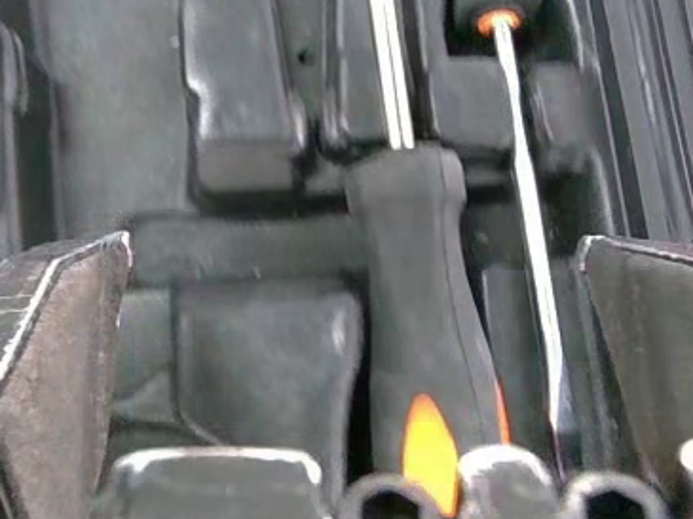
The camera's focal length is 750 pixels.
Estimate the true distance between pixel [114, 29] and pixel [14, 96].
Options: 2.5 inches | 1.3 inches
1.3 inches

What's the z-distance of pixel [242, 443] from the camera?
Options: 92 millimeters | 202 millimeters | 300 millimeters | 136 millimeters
136 millimeters

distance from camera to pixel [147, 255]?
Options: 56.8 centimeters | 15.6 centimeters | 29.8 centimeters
15.6 centimeters

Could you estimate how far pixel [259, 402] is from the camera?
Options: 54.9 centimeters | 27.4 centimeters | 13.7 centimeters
13.7 centimeters

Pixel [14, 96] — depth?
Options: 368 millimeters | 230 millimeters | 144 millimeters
144 millimeters

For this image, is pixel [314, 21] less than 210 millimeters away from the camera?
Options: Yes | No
Yes

